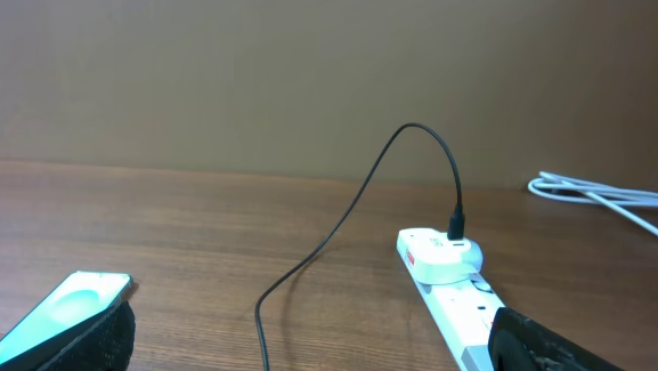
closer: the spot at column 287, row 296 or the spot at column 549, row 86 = the spot at column 287, row 296
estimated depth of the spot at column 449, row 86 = 58.6 cm
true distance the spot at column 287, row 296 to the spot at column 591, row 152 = 56.3 cm
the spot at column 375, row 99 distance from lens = 59.8 cm
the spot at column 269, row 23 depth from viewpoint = 55.4 cm
